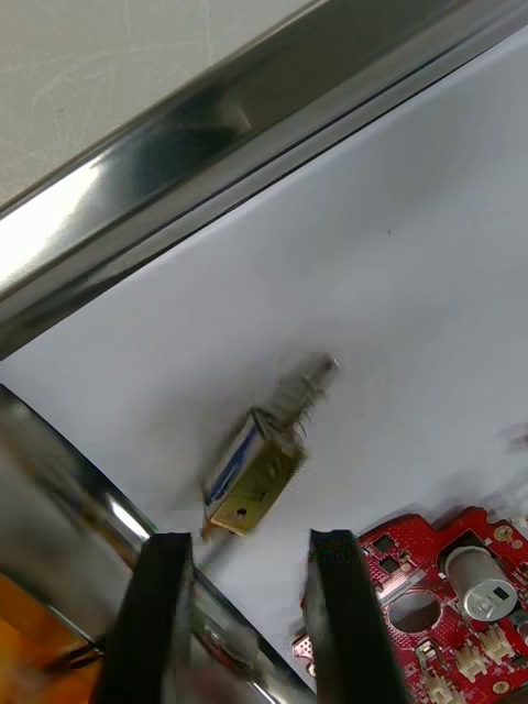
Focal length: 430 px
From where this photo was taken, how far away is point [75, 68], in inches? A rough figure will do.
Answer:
4
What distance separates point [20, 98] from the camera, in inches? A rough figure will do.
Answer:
4
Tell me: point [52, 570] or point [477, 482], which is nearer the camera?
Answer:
point [52, 570]
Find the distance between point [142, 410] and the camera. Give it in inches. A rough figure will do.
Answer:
5
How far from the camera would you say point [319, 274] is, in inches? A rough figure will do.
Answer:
4
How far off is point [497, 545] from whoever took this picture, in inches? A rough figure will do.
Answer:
6
